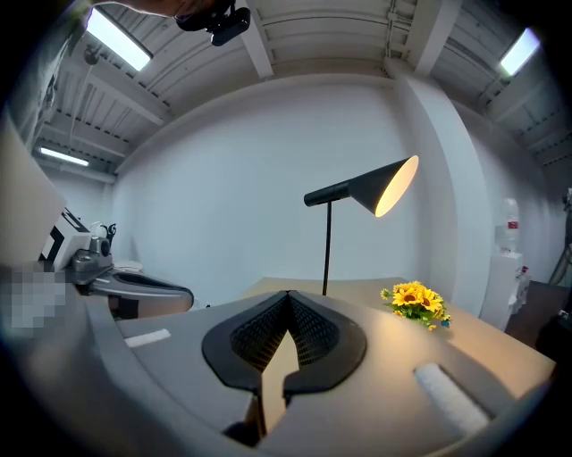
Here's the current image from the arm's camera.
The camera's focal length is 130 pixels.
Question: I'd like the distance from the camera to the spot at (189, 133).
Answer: About 1.207m.

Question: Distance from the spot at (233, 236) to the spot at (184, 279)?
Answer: About 0.783m.

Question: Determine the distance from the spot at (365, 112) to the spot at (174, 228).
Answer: About 2.141m.

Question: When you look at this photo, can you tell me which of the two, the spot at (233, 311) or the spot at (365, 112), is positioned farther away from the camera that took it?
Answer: The spot at (365, 112).

